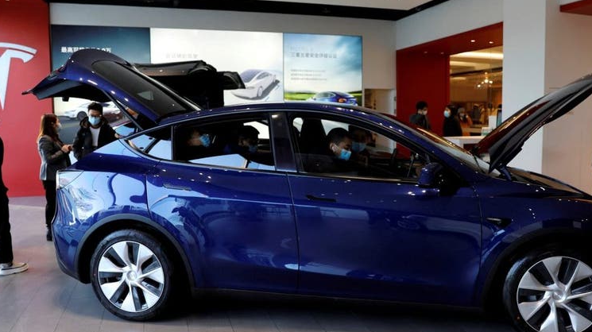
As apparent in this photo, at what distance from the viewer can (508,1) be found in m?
8.06

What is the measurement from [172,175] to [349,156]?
3.65 ft

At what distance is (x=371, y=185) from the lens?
284 cm

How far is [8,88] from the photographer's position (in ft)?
31.9

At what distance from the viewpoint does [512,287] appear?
8.92 feet

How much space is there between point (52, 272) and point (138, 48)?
707cm

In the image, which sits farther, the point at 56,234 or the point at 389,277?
the point at 56,234

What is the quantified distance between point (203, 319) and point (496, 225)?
6.45ft

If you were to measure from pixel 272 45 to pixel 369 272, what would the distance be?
9236 mm

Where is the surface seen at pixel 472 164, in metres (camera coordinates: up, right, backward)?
(0.01, 1.08, -2.94)

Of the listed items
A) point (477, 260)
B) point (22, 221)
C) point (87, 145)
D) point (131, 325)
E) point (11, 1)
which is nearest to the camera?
point (477, 260)

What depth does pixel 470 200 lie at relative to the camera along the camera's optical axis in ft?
8.97

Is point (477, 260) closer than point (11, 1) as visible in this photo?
Yes

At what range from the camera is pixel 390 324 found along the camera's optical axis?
3.15m

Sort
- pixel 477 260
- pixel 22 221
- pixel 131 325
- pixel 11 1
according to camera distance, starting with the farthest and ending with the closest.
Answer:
pixel 11 1
pixel 22 221
pixel 131 325
pixel 477 260

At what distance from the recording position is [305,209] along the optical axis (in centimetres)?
288

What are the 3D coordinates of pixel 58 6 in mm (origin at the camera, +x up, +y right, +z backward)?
(3259, -4843, -10166)

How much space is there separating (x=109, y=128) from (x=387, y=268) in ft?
13.3

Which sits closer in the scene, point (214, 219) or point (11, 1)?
point (214, 219)

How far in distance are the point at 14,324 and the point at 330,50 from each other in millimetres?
9609

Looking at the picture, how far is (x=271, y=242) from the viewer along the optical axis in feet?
9.67

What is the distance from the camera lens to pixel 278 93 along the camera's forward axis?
11.5m

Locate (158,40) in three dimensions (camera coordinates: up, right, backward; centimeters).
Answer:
(272, -297, -1070)
